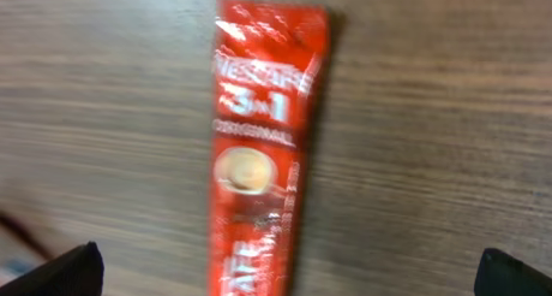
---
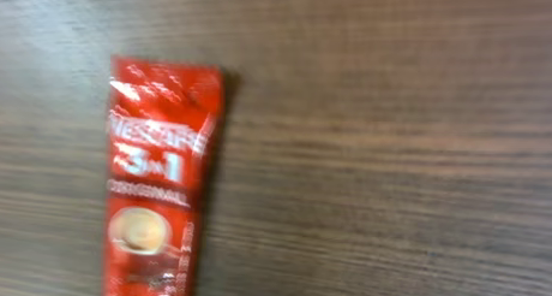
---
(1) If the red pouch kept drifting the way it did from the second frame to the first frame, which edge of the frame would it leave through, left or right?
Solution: Right
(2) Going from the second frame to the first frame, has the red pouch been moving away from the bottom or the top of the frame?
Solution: The bottom
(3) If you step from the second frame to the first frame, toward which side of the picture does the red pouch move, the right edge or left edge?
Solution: Right edge
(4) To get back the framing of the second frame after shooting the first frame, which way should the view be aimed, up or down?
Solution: Up
